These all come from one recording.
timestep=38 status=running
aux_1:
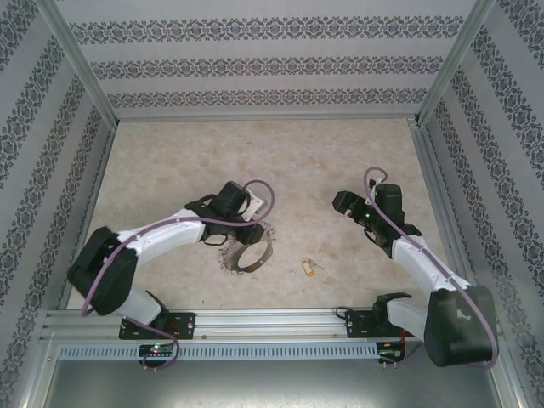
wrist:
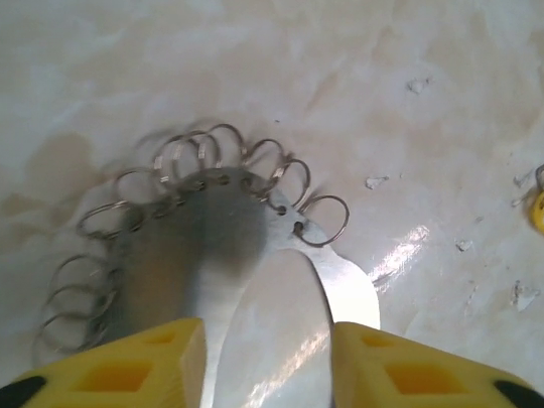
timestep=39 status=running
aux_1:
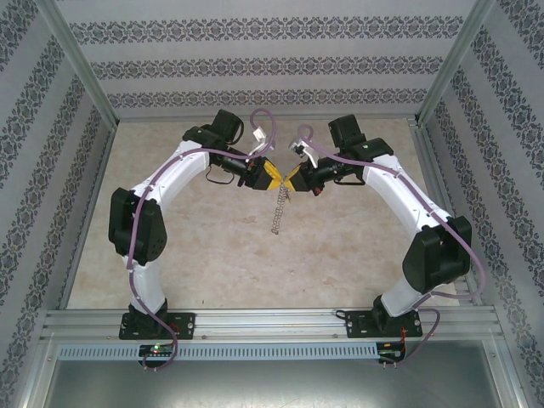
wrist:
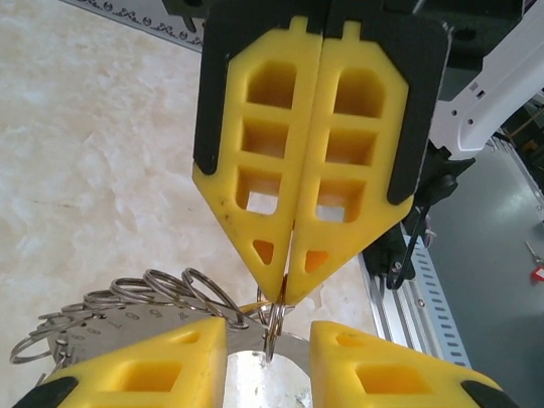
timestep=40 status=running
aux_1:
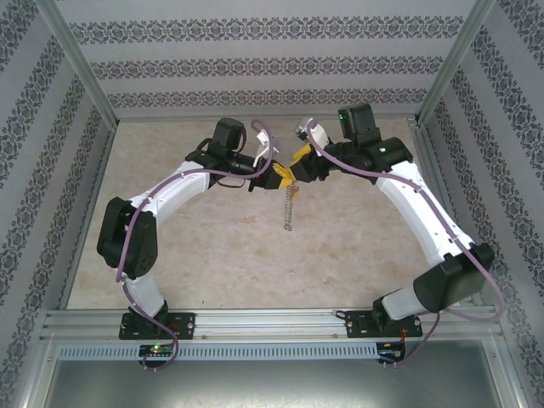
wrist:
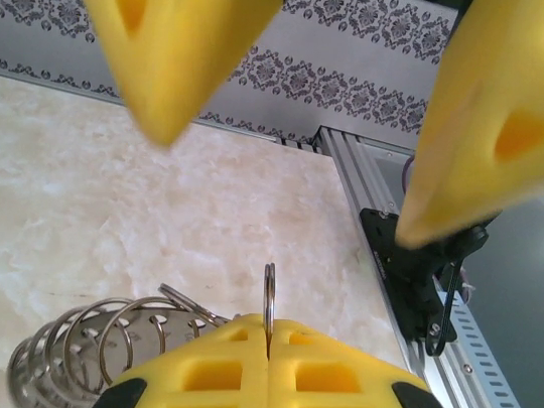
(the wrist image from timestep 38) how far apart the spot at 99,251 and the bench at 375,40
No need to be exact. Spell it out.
Fifteen centimetres.
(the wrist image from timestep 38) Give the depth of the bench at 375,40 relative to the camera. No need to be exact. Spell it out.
Eighteen centimetres.
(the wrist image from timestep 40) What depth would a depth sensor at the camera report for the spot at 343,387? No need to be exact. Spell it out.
Seven centimetres.
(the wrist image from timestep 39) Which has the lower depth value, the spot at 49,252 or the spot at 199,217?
The spot at 49,252.
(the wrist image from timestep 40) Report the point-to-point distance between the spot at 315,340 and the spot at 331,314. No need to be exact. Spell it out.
Thirty-six centimetres.
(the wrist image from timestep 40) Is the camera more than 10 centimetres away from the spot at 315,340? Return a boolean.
False
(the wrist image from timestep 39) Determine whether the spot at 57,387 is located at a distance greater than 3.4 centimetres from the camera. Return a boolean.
True
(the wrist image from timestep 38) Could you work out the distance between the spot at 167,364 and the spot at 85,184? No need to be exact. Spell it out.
Ten centimetres.
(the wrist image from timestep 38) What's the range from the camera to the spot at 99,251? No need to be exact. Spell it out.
Fifteen centimetres.
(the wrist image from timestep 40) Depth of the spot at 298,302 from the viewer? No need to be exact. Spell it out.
Forty-two centimetres.
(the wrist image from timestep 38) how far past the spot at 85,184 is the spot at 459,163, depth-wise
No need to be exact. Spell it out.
Four centimetres.
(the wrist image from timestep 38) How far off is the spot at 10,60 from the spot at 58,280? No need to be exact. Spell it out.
Eight centimetres.
